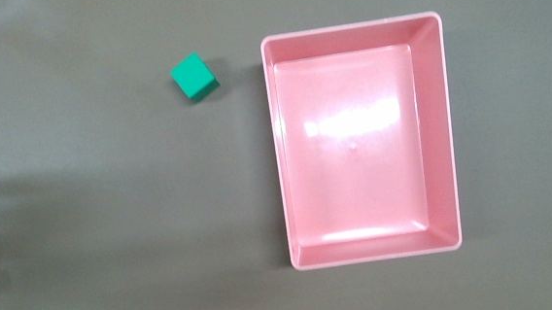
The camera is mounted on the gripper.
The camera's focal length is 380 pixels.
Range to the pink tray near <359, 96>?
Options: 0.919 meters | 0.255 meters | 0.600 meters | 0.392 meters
0.600 meters

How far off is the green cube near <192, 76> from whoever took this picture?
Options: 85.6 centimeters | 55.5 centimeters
55.5 centimeters

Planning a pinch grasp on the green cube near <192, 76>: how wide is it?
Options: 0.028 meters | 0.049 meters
0.049 meters

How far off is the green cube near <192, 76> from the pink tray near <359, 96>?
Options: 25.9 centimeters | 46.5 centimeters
25.9 centimeters

